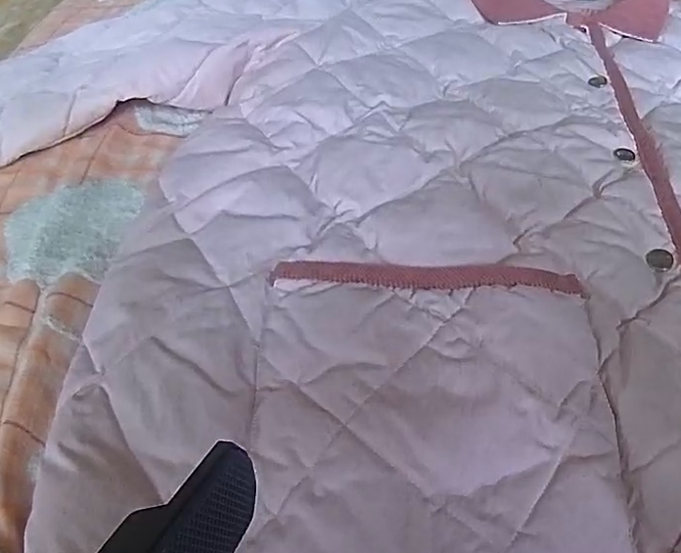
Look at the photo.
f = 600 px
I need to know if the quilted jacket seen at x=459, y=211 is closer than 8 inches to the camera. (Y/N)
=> N
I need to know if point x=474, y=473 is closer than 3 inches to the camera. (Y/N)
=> N
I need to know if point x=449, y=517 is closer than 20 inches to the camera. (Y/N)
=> Y
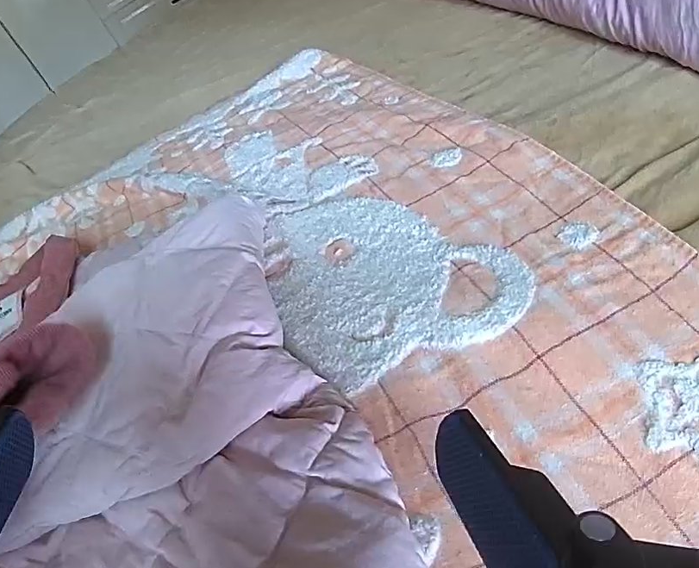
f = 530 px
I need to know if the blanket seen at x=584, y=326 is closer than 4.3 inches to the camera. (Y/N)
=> N
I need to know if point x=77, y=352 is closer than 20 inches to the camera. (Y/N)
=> Y
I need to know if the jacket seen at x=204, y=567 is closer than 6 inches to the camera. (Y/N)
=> N
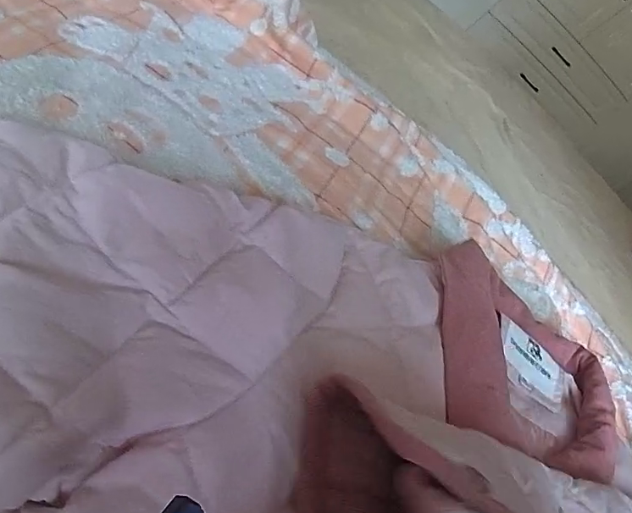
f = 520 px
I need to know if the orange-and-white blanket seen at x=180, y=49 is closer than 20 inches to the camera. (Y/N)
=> Y
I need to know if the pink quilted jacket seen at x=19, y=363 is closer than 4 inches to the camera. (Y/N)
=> N
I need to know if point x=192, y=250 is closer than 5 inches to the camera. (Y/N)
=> N
